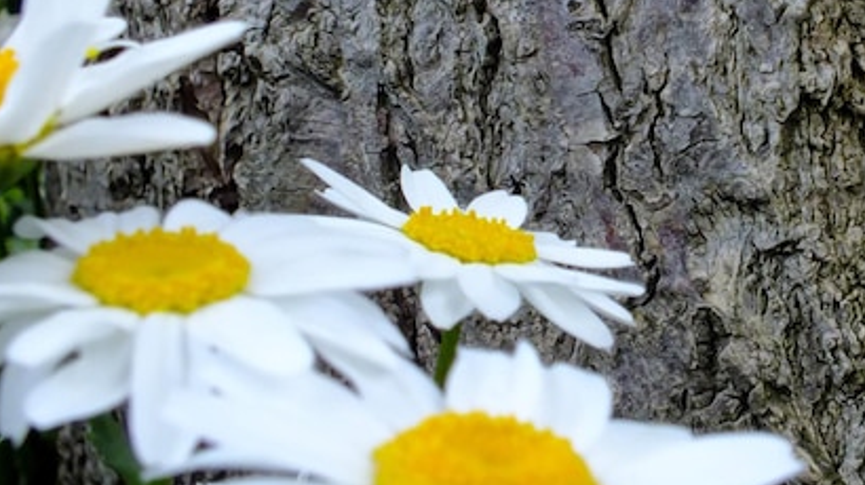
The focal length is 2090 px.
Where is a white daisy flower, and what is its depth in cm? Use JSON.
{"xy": [488, 258], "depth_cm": 29.6}
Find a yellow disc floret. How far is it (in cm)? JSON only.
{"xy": [490, 479], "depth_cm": 21.8}
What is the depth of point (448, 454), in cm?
22.1
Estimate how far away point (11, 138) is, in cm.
24.2
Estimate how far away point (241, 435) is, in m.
0.214
